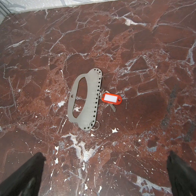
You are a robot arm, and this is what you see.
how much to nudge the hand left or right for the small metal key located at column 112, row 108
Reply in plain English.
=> For the small metal key located at column 112, row 108: 0.022m to the right.
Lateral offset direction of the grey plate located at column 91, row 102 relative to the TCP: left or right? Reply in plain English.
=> Should be left.
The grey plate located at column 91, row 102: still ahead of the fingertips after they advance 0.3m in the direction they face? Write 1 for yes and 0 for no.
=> 0
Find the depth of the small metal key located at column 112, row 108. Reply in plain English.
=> That's 0.278m.
